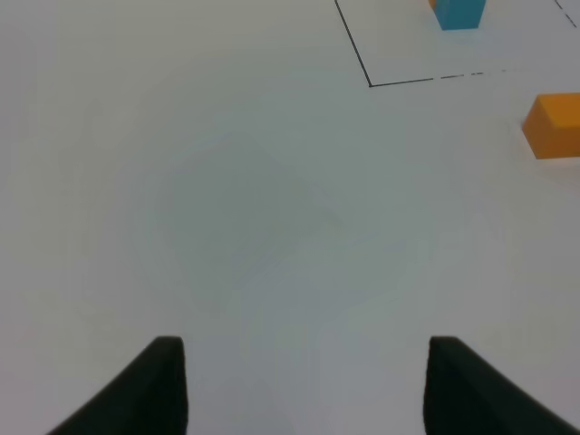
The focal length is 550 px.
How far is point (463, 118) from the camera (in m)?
0.412
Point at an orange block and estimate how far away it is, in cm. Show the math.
Location: (554, 126)
Endpoints: (551, 94), (551, 158)
Size in the image = 158 − 94 = 64 px
Real size ≈ 4.3 cm
Distance = focal length × real size / size in the image = 550 × 4.3 / 64 = 37.0 cm
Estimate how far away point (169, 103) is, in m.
0.425
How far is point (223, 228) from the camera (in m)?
0.343
